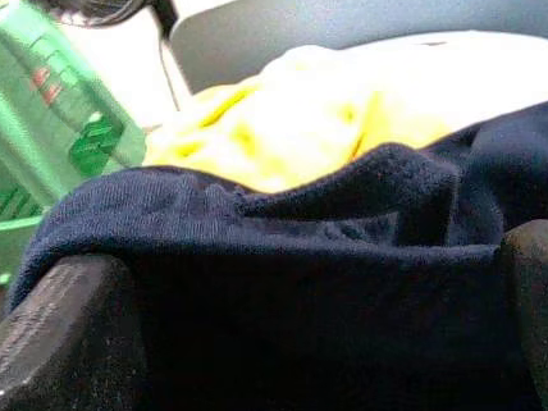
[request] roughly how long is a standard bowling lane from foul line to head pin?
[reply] it's about 18.3 meters, or 60 feet.
[request] For this image, determine the depth of the point at (x=370, y=97). (Unit: centimetres) No need to be exact. Number only.
[reply] 26
[request] For this image, determine the depth of the navy garment @ (x=374, y=220). (Unit: centimetres) No need to be exact. Number only.
[reply] 11
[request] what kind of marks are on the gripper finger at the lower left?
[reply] pale scuffs and scratches
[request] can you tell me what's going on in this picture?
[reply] a close-up of dark navy fabric by the gripper's fingers, with a bright yellow cloth behind it and a green plastic basket off to the left.
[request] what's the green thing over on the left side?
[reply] a plastic basket
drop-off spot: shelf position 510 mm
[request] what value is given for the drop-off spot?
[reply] 510 mm
